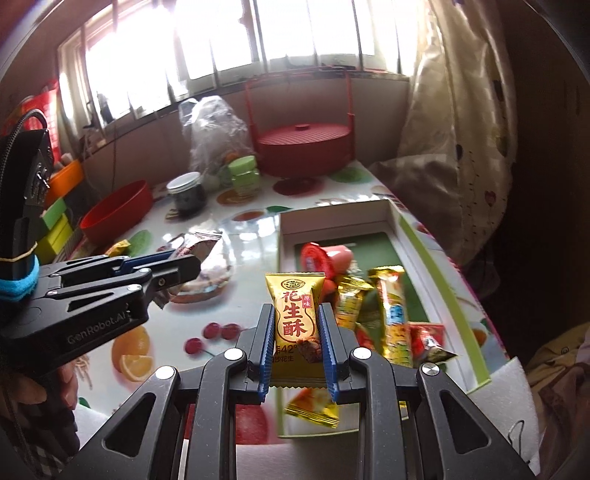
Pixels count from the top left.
* **camera depth of the gold peanut crisp packet at (x=297, y=317) (millimetres):** 114
* **depth to the green box at (x=435, y=275) (millimetres):** 181
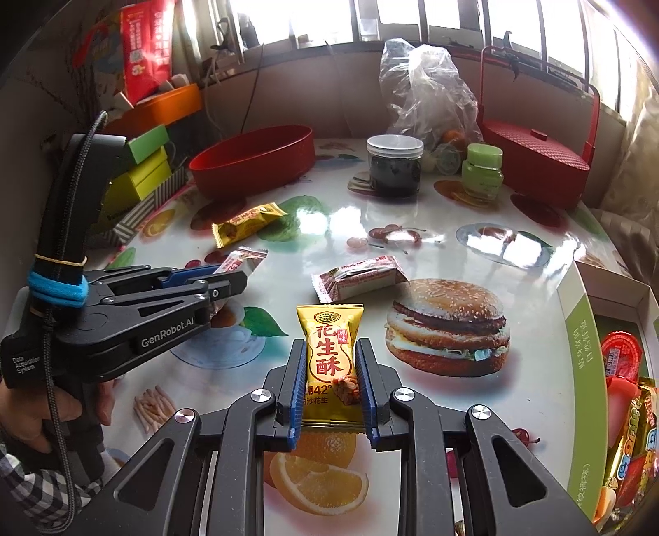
* **camera depth of the gold peanut-candy packet at (x=331, y=354) (millimetres):** 114
* **depth to the spot at (x=307, y=165) (millimetres):** 367
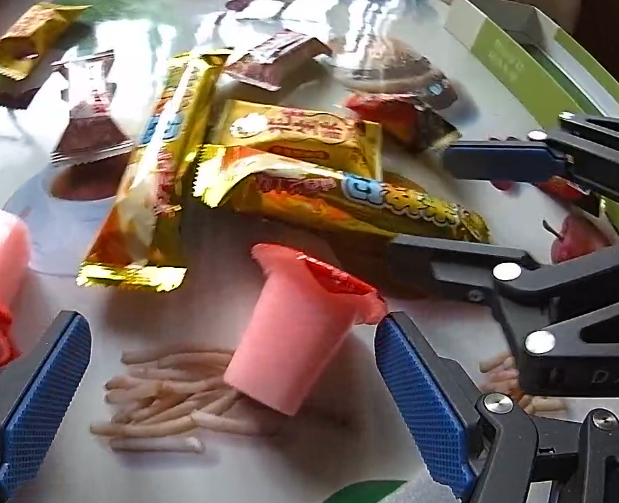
* **camera depth of the spot at (x=79, y=277) (millimetres):** 126
* **depth to the pink jelly cup at (x=297, y=338) (millimetres):** 115
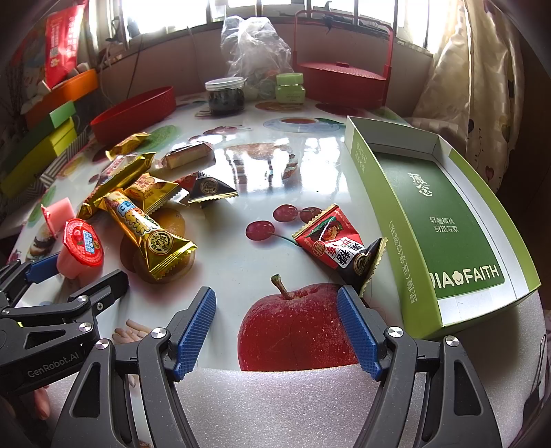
* **camera depth of the red handled basket at (x=341, y=74) (millimetres):** 312
* **depth to the glossy white tablecloth at (x=276, y=165) (millimetres):** 208
